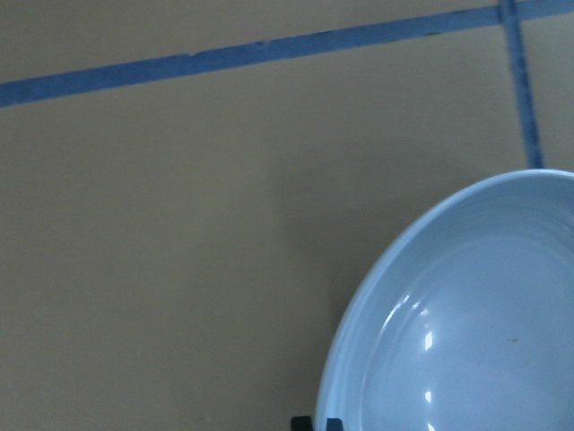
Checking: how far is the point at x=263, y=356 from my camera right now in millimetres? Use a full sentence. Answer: Measured from the camera, the point at x=263, y=356 is 197 millimeters away.
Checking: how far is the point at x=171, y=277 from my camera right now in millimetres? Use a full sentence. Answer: Measured from the camera, the point at x=171, y=277 is 188 millimeters away.
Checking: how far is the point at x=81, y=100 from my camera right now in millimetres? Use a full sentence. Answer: Measured from the camera, the point at x=81, y=100 is 179 millimeters away.
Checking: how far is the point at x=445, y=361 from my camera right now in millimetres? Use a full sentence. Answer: Measured from the camera, the point at x=445, y=361 is 191 millimeters away.
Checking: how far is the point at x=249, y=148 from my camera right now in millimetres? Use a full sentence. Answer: Measured from the camera, the point at x=249, y=148 is 193 millimeters away.
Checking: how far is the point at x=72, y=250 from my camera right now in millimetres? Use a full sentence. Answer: Measured from the camera, the point at x=72, y=250 is 179 millimeters away.
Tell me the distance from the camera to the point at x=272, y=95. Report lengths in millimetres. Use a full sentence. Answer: The point at x=272, y=95 has a depth from the camera of 195 millimeters.
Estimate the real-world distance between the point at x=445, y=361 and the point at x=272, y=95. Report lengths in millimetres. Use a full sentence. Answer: The straight-line distance between the point at x=445, y=361 and the point at x=272, y=95 is 146 millimeters.
